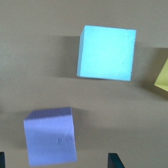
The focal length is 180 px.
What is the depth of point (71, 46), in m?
0.265
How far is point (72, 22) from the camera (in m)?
0.261
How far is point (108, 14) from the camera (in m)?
0.260
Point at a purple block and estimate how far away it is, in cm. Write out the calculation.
Position in the image: (50, 136)
Endpoints: (25, 139), (74, 134)
Size in the image = √((74 - 25)² + (139 - 134)²) = 49 px
True size ≈ 5.9 cm
Depth = focal length · true size / size in the image = 180 · 5.9 / 49 = 21.7 cm
